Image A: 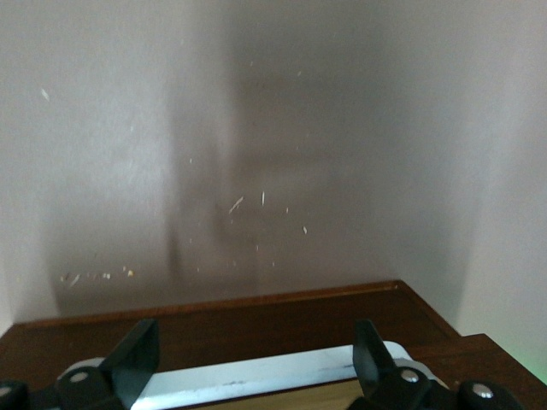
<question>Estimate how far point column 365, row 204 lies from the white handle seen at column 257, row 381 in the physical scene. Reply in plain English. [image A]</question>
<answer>Somewhere around 19.0cm.</answer>
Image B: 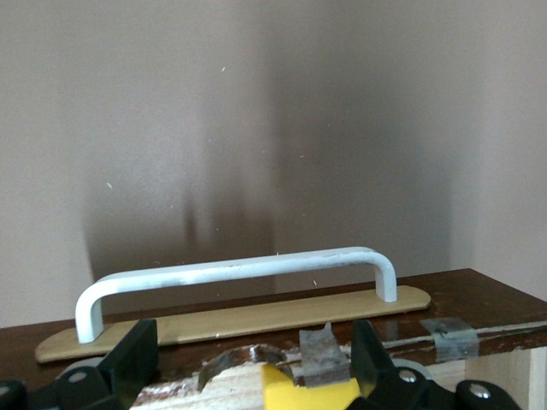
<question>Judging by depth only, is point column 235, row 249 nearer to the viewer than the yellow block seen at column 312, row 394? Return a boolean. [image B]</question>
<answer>False</answer>
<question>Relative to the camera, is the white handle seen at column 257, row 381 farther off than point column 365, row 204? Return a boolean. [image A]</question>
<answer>False</answer>
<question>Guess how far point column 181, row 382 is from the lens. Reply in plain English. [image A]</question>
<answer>14.9cm, roughly.</answer>
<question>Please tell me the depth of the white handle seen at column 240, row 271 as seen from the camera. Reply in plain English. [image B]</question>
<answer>About 17.2cm from the camera.</answer>
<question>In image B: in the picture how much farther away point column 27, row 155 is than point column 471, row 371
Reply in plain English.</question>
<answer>6.2cm.</answer>
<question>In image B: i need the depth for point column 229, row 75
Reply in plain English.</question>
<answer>Point column 229, row 75 sits about 29.2cm away.</answer>
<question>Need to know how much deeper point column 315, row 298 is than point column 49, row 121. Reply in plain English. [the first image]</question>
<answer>Close to 7.8cm.</answer>
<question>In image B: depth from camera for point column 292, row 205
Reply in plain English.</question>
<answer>Around 32.1cm.</answer>
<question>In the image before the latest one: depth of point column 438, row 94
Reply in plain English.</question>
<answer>27.8cm from the camera.</answer>
